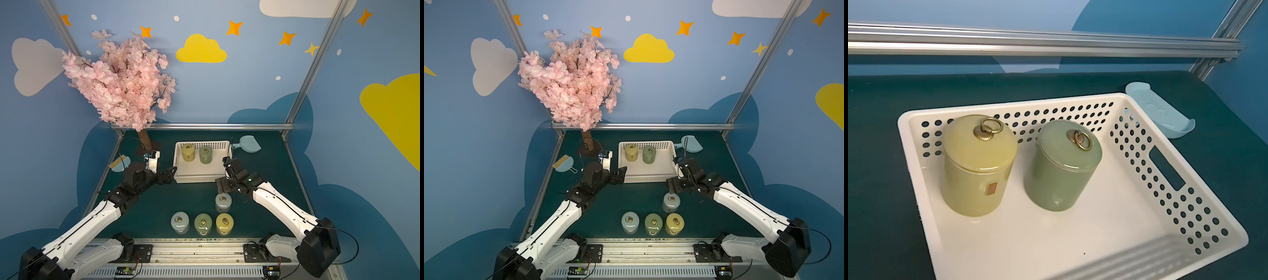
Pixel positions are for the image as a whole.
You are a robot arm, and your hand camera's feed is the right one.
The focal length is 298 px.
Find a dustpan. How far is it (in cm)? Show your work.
Position in the image: (1166, 117)
Edges: (1126, 86), (1186, 133)
Apparent size = sqrt((1186 - 1126)^2 + (133 - 86)^2) = 76 px
Physical size ≈ 14.5 cm
Distance = focal length * physical size / apparent size = 298 * 14.5 / 76 = 56.9 cm
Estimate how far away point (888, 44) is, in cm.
41.7
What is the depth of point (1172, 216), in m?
0.41
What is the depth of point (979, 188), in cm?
31.3
